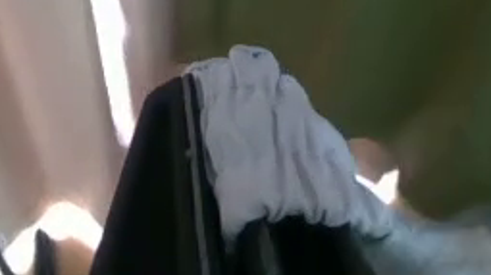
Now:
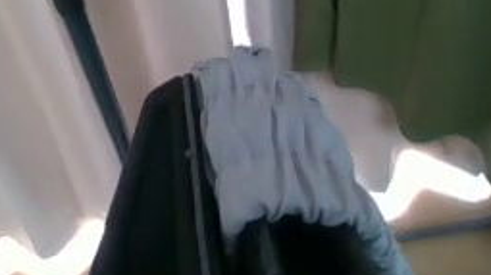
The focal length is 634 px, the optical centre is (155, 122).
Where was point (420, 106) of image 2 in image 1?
[325, 101]
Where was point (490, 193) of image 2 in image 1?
[392, 204]
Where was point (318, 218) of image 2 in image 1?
on the gripper
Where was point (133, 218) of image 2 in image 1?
on the gripper
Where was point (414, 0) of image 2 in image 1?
out of view
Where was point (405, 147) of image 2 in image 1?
hidden
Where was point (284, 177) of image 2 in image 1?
on the gripper
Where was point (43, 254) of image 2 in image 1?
out of view
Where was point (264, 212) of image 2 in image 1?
on the gripper
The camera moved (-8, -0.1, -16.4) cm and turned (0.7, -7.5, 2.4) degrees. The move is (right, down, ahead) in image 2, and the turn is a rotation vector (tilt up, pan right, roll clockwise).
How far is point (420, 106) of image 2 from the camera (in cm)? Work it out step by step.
In image 1: (325, 101)
Lens distortion: small
Without the rotation = (325, 101) rotated by (-0.7, 7.5, -2.4) degrees = (417, 99)
Shift in y = 99 - 106 = -7 px, too small to triangulate
Depth by eye ~ 76.0 cm
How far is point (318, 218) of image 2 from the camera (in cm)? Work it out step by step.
In image 1: it moves with the camera, so can't triangulate
Depth by eye ~ 8.2 cm
